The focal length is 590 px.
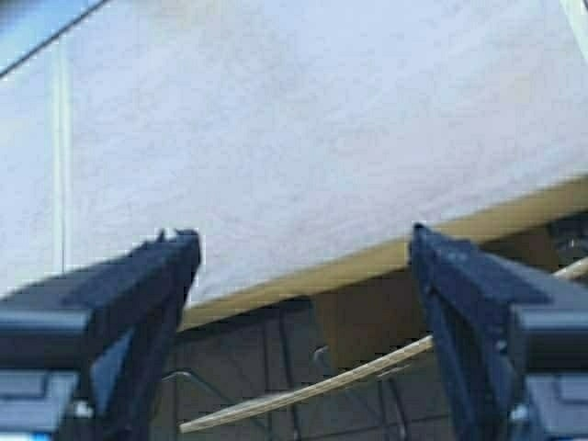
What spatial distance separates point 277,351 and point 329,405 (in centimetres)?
17.3

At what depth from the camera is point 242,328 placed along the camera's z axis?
4.466ft

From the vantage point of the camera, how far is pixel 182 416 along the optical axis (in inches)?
53.74

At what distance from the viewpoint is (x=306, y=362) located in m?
1.253

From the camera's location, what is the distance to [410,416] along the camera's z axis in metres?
1.111

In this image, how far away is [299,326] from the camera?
128.8 cm

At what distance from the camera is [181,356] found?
1.412 metres

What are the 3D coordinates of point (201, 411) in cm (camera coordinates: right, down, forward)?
(-27.3, 47.4, 134.5)

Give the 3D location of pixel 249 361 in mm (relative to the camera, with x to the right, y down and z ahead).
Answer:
(-161, 352, 1319)

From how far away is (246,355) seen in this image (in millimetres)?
1329

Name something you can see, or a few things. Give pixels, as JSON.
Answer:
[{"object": "table", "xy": [277, 138]}]

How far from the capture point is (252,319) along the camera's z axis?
135.9 cm
